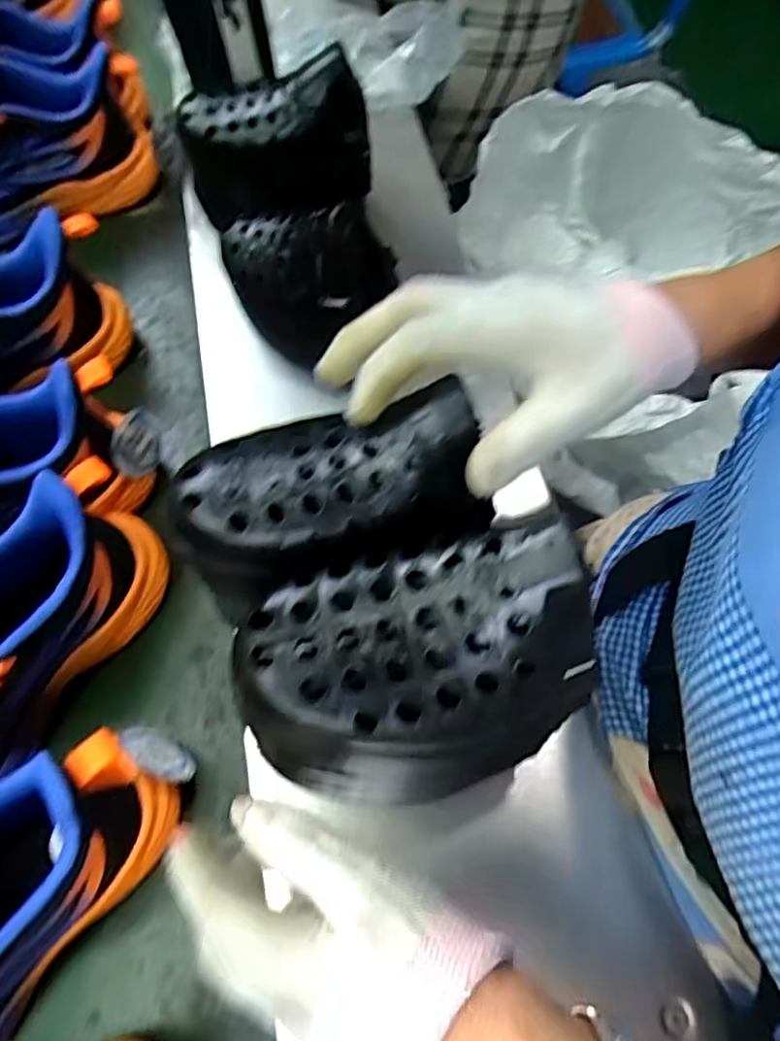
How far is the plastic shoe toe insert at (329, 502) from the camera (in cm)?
27.6
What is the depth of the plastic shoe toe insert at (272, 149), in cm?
47.4
